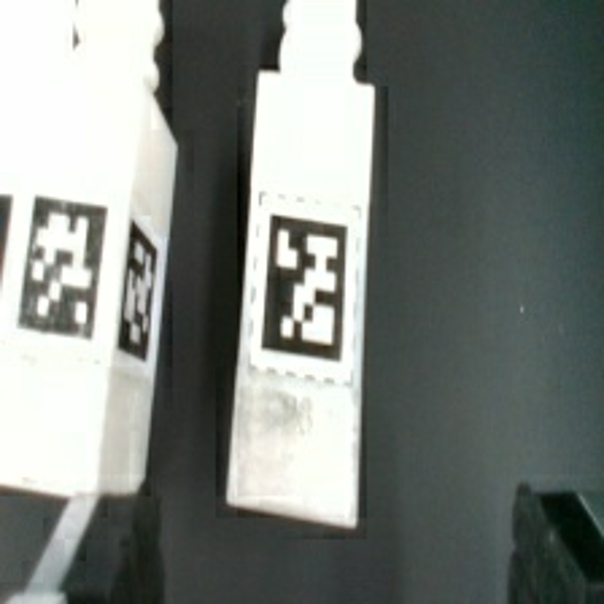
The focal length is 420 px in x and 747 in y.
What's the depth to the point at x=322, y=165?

11.0 cm

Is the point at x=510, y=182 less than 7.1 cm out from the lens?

No

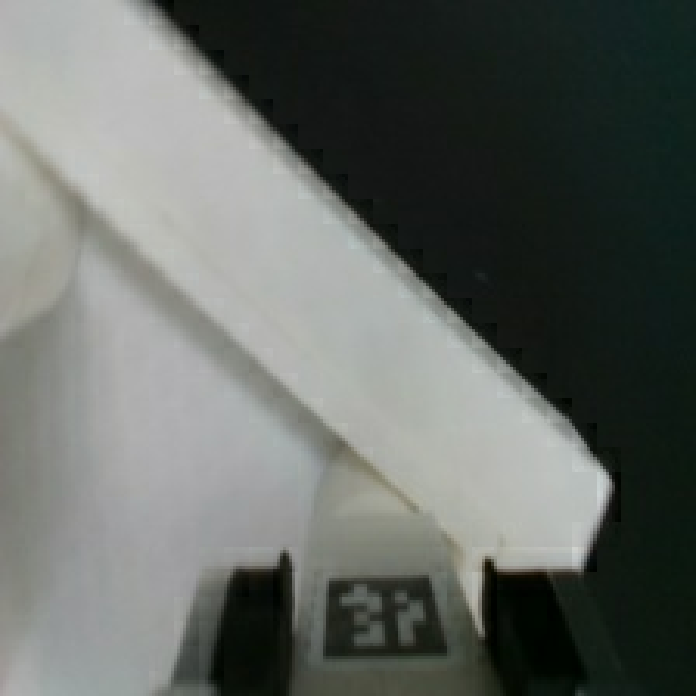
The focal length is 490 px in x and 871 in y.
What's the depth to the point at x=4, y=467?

15.3 cm

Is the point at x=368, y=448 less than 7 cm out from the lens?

No

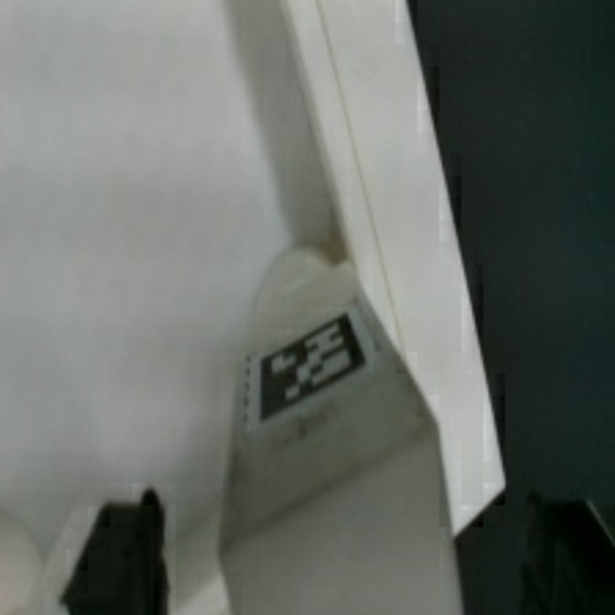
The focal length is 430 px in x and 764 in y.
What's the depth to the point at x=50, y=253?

13.6 cm

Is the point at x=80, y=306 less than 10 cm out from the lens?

No

